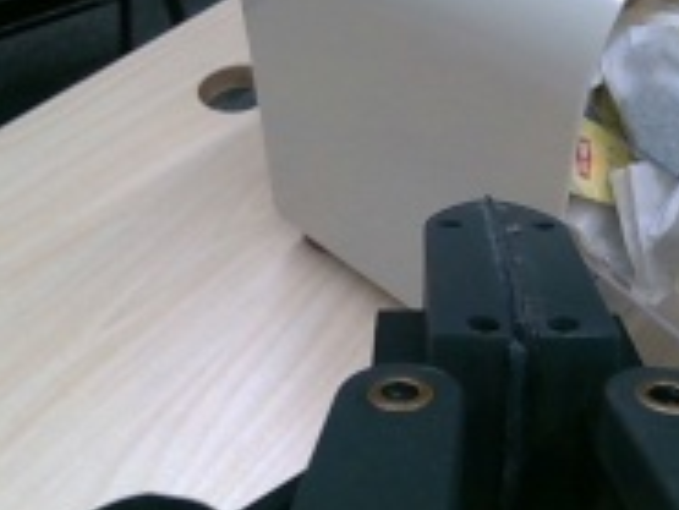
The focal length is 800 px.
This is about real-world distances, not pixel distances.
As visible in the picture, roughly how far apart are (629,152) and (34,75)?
1.611 meters

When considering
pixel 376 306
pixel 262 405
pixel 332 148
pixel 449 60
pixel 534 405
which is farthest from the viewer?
pixel 376 306

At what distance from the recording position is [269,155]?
1.235ft

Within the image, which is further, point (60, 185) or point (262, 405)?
point (60, 185)

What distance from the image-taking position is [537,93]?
0.230m

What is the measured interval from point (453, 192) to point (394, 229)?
5.1 centimetres

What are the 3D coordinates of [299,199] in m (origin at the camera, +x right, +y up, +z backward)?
(-0.018, 0.026, -0.383)

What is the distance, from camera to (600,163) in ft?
0.863

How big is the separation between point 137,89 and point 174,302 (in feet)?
0.602

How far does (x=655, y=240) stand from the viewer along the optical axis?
0.810 feet

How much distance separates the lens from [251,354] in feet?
1.246

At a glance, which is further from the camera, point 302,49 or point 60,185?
point 60,185

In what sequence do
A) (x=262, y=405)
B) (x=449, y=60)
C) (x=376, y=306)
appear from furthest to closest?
(x=376, y=306) > (x=262, y=405) > (x=449, y=60)

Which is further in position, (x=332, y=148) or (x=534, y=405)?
(x=332, y=148)

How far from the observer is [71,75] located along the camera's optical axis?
166.6 cm

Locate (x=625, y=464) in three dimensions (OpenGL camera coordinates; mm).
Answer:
(25, -18, -69)

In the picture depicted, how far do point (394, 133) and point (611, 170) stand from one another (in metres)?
0.081

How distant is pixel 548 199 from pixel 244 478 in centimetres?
17.5

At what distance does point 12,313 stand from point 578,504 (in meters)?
0.370

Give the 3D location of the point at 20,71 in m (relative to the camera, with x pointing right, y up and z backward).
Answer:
(-0.643, 0.374, -1.681)

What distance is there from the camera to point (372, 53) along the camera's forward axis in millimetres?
278

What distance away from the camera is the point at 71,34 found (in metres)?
1.761

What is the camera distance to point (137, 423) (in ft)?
1.181
